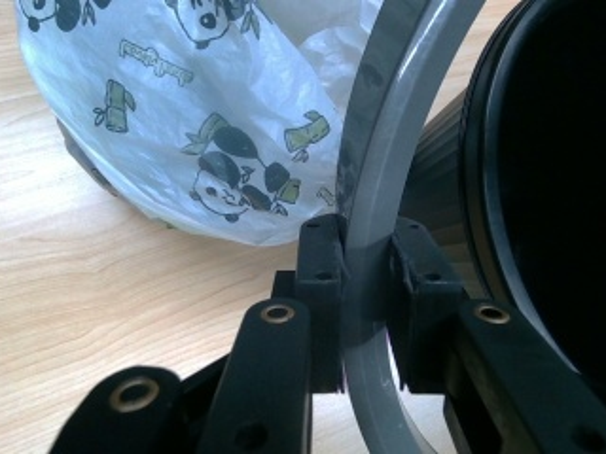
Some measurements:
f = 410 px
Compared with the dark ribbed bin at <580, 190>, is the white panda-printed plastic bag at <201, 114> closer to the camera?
Yes
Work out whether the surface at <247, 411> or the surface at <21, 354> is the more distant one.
surface at <21, 354>
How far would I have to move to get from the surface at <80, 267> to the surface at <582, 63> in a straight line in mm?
428
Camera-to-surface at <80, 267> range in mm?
379
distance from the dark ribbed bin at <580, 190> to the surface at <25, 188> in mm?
467
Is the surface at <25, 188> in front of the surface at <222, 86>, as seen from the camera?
No
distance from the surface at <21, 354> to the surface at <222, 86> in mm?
306
